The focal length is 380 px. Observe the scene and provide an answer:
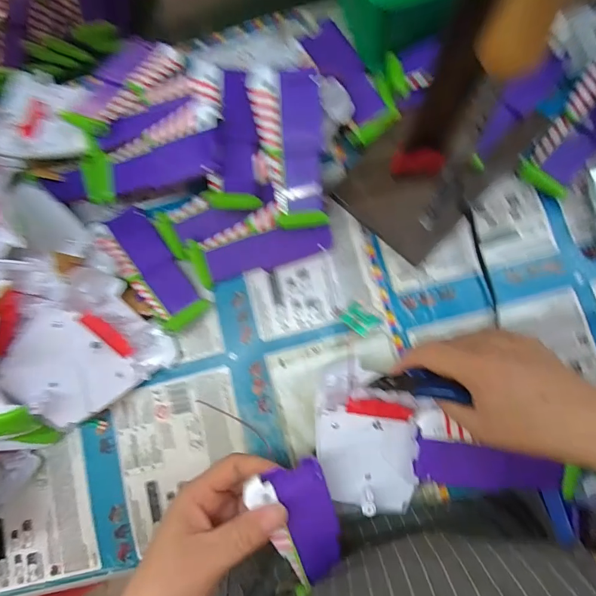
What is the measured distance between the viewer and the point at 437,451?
276 mm

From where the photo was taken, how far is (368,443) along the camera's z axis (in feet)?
0.940

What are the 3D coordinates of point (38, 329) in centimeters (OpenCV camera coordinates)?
(-19.2, 2.3, 27.8)

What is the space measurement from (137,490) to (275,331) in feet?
0.576

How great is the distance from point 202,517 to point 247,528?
3.5 centimetres

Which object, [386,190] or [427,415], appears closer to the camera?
[427,415]

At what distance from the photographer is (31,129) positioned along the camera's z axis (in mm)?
327

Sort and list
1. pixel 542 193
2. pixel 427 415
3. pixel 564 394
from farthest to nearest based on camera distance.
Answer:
1. pixel 542 193
2. pixel 427 415
3. pixel 564 394

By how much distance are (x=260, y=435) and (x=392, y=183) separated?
234 millimetres

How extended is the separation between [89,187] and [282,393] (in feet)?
0.809

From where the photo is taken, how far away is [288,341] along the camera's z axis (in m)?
0.323

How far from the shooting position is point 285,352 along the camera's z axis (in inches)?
12.62

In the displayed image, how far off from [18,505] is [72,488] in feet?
0.163

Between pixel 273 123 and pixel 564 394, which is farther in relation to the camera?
pixel 273 123

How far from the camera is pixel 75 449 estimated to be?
326 millimetres

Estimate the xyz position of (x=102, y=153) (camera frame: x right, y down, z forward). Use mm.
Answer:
(-166, -123, 320)

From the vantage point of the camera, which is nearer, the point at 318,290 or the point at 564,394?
the point at 564,394

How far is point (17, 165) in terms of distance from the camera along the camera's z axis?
351 mm

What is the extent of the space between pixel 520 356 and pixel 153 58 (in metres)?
0.387

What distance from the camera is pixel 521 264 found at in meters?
0.307

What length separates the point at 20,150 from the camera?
0.322m

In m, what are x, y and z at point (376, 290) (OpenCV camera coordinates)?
(0.066, -0.006, 0.317)

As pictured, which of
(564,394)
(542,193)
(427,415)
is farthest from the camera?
(542,193)
